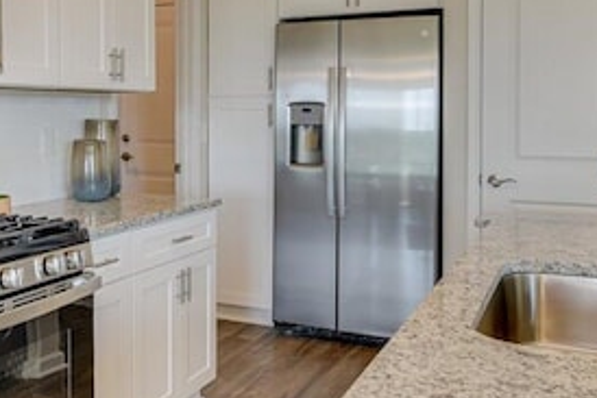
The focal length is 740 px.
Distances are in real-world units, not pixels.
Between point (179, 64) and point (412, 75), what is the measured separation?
4.45 feet

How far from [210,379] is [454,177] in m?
1.60

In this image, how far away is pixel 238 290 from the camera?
435cm

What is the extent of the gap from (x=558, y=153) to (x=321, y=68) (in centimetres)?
122

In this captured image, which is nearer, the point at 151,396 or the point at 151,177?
the point at 151,396

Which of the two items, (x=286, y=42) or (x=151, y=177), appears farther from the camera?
(x=151, y=177)

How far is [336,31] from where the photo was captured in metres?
3.90

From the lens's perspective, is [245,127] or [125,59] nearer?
[125,59]

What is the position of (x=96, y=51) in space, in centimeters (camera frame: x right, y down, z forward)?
(-78, -57, 272)

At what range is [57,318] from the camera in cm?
196

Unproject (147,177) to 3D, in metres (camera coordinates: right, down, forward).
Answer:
(-1.07, -0.15, 5.06)

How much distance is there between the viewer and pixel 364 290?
4052 mm

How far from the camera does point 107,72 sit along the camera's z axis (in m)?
2.79

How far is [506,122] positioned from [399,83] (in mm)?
539

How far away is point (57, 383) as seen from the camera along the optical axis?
200cm

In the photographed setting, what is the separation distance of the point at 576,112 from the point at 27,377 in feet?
9.11

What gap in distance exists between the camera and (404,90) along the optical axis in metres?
3.83

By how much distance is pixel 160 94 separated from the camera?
5.03 m

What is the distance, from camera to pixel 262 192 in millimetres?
4252

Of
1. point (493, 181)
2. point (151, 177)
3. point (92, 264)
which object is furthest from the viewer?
point (151, 177)

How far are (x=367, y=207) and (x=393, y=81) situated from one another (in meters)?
0.67

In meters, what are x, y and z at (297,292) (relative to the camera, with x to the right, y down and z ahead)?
(-0.02, 0.51, 4.19)

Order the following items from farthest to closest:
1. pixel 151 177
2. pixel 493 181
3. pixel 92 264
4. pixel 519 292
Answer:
pixel 151 177
pixel 493 181
pixel 92 264
pixel 519 292
